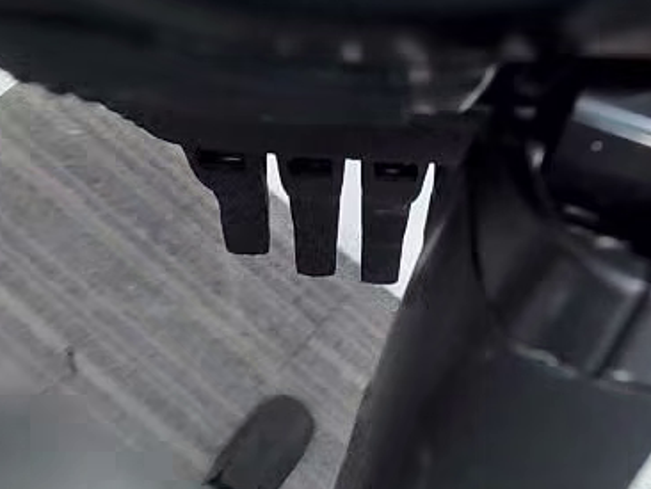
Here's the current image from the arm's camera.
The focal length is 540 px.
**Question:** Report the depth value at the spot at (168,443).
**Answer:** 57.4 centimetres

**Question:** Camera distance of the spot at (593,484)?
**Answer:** 5.7 centimetres

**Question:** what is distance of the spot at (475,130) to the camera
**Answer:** 6.1 centimetres

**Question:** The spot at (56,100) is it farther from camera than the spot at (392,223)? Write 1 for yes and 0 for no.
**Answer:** 1

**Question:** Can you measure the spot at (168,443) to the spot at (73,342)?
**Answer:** 14.3 centimetres

